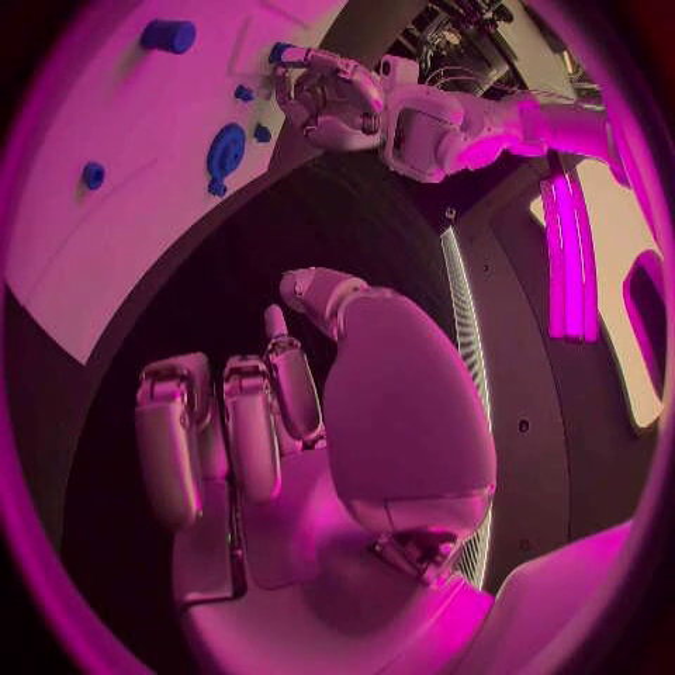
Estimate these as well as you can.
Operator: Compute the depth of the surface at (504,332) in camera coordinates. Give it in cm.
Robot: around 116.8 cm
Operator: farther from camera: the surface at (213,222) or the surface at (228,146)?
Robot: the surface at (213,222)
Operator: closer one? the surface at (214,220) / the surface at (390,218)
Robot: the surface at (214,220)
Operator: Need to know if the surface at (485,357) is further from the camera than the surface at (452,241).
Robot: no
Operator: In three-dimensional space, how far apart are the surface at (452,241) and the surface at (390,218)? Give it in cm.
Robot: around 127.9 cm
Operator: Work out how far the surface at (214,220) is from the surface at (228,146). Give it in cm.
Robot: around 14.2 cm
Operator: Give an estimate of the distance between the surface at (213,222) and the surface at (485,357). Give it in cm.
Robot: around 176.9 cm
